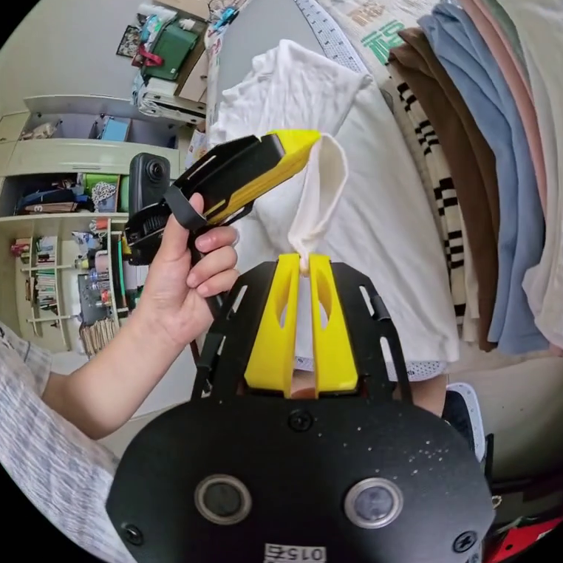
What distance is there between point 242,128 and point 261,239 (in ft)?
1.02

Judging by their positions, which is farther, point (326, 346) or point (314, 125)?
point (314, 125)

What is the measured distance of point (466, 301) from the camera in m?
0.17

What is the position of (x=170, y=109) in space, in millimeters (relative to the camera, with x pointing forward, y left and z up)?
(1306, 1037, 1460)

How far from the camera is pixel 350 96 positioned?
8.61 inches

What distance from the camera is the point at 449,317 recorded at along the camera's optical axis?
18.8 cm

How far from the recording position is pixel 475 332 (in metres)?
0.17

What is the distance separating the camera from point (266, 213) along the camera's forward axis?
391 millimetres

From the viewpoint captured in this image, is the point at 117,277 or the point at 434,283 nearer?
the point at 434,283

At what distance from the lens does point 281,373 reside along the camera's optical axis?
66 millimetres

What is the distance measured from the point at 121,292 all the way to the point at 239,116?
192.4 centimetres

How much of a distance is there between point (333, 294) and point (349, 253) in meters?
0.21

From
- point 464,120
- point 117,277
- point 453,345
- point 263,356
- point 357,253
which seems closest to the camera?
point 263,356

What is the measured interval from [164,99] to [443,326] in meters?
2.16

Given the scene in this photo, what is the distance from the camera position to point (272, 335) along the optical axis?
77 millimetres

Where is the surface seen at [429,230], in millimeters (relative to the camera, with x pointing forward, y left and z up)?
(200, -173, 57)

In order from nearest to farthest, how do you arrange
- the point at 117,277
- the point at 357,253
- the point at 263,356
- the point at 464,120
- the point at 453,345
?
the point at 263,356 → the point at 464,120 → the point at 453,345 → the point at 357,253 → the point at 117,277

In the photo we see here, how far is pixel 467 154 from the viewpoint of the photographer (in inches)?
5.24

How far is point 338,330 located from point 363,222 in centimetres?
22.1

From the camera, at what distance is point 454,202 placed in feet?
0.56

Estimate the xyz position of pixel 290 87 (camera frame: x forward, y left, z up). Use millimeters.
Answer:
(310, -7, 392)

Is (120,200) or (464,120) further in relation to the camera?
(120,200)

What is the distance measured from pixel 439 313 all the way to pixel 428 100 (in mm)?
255
